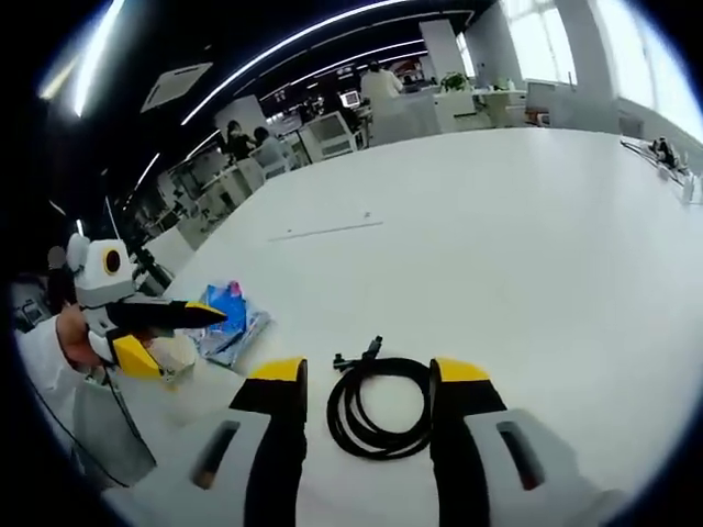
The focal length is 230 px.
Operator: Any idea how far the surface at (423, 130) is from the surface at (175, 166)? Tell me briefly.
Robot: About 5.7 m.
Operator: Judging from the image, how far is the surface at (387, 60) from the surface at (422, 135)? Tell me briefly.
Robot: Looks like 4.6 m.
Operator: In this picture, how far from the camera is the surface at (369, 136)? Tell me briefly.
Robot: 2.7 m from the camera.
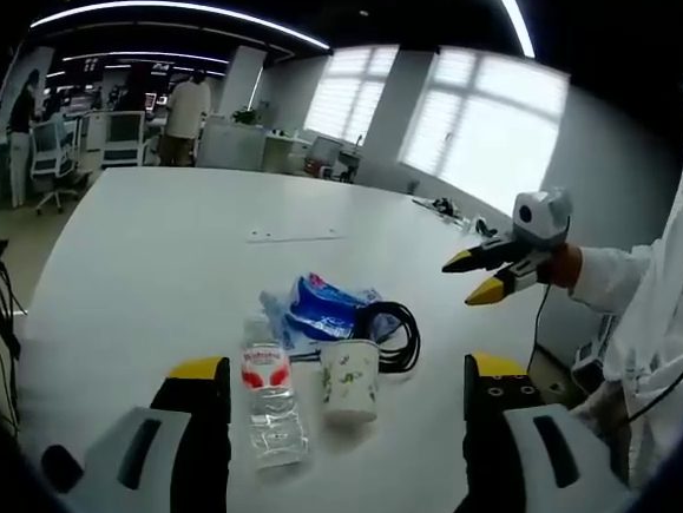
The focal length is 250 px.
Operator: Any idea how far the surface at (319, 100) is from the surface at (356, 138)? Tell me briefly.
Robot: About 1.4 m.
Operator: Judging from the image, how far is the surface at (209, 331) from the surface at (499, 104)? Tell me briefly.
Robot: Looks like 3.0 m.
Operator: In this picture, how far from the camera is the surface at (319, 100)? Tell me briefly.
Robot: 4.0 m from the camera.
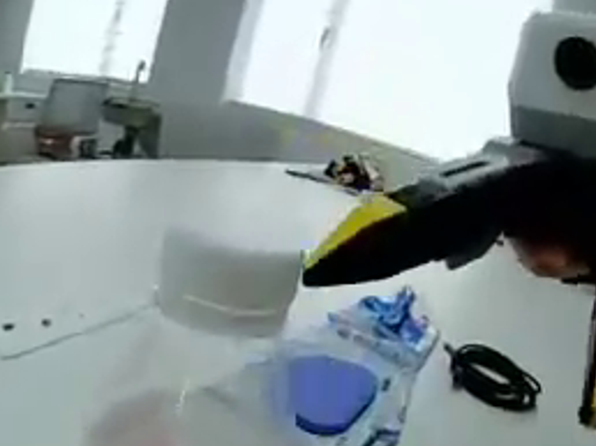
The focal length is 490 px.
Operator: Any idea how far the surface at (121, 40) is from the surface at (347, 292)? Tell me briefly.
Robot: About 3.4 m.
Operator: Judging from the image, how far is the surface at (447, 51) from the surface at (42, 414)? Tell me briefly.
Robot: Looks like 2.6 m.
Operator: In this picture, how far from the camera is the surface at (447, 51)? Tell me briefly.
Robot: 2.4 m from the camera.
